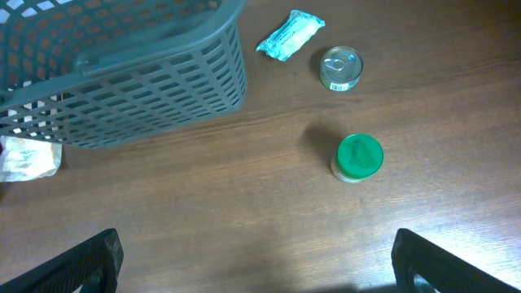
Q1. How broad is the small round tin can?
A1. About 2.9 inches across.

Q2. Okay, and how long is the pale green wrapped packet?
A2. close to 4.5 inches

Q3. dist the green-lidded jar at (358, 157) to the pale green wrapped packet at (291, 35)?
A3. roughly 10.6 inches

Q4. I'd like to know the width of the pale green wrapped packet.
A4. roughly 2.2 inches

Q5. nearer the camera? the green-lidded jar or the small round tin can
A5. The green-lidded jar.

